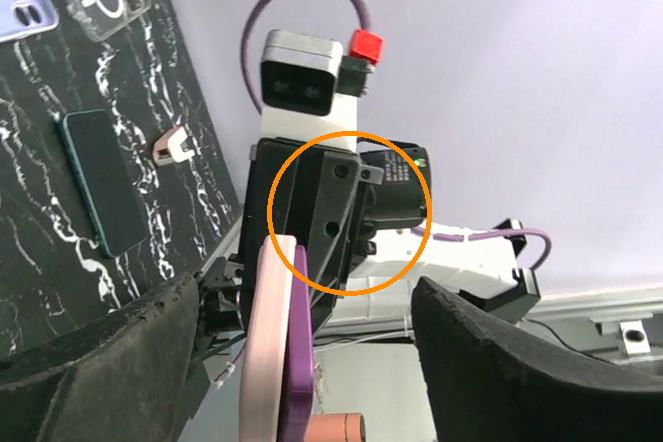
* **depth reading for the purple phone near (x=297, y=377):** 13.2 centimeters
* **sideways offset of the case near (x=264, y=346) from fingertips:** left 1.1 centimeters
